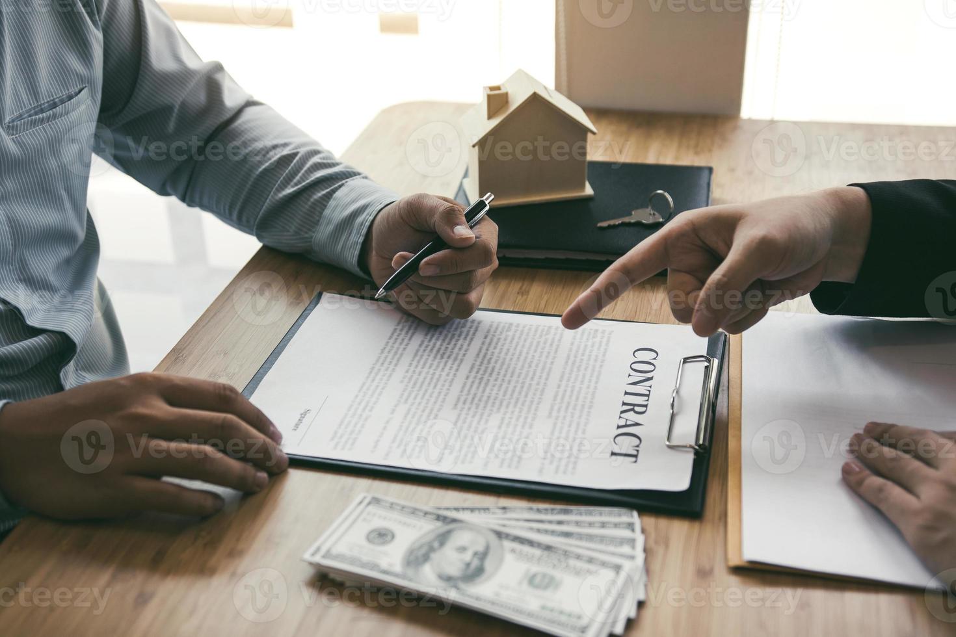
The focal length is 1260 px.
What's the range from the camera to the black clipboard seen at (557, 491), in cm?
77.6

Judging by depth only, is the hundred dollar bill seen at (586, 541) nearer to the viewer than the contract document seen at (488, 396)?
Yes

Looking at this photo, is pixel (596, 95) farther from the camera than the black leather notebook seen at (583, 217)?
Yes

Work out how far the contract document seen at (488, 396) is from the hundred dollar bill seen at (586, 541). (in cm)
15.3

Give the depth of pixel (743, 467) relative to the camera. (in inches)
31.3

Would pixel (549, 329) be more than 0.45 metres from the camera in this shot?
Yes

